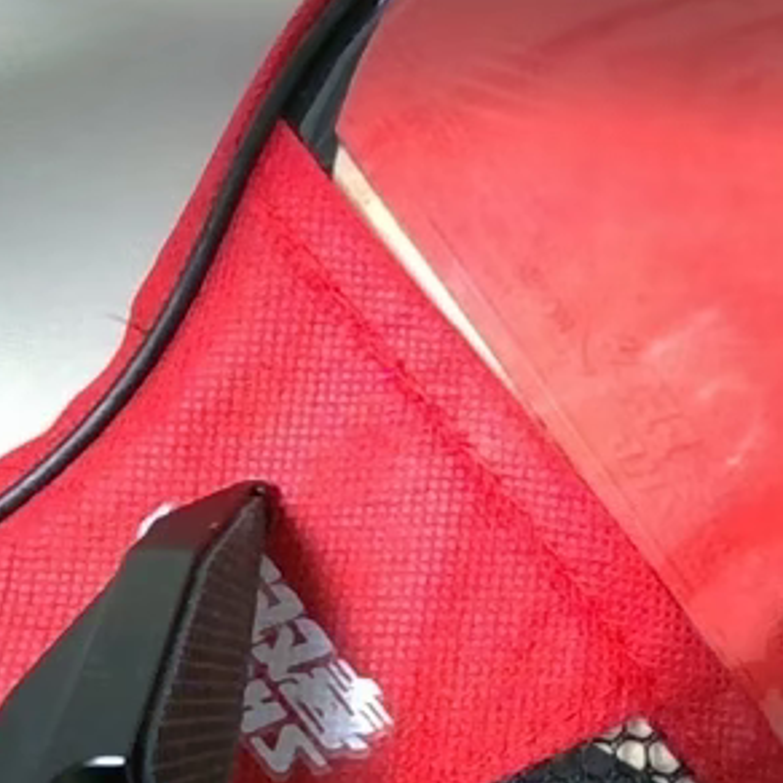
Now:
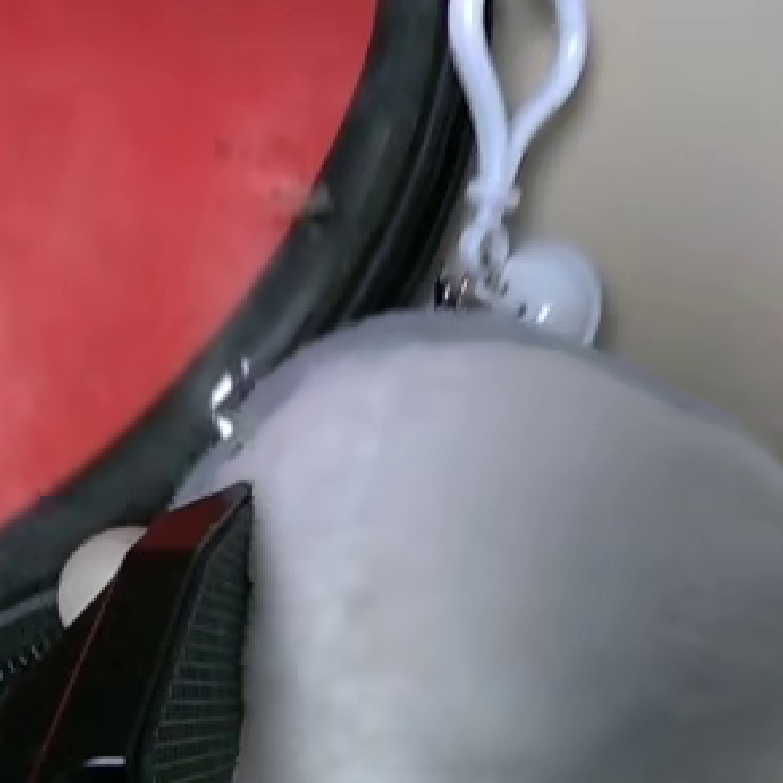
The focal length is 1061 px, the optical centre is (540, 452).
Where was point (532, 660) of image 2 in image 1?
out of view
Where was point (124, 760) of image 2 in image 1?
on the gripper
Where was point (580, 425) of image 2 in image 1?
out of view
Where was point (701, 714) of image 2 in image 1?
out of view
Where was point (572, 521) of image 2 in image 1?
out of view
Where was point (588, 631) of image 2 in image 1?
out of view
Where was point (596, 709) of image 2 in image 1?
out of view
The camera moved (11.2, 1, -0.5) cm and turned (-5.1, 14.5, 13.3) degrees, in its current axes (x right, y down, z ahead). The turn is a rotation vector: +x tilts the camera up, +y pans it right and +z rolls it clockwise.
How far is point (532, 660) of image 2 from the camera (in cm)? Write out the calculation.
Same point in image 1: out of view, so can't triangulate
Depth ≈ 11.8 cm
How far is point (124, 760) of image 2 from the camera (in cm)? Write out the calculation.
Same point in image 1: it moves with the camera, so can't triangulate
Depth ≈ 7.7 cm
